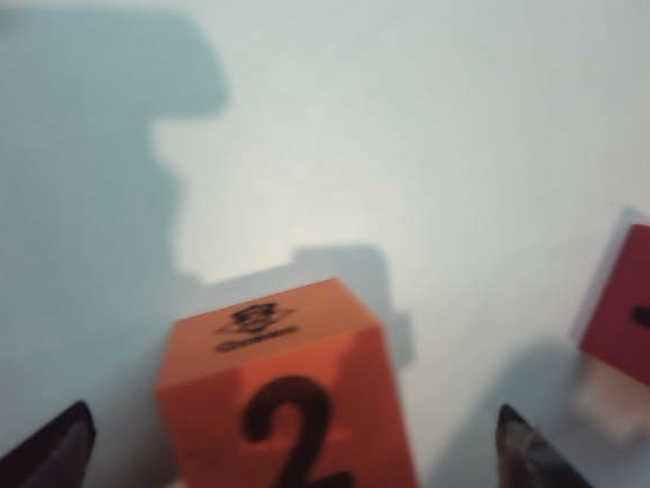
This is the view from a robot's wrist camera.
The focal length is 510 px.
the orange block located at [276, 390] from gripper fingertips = 13 mm.
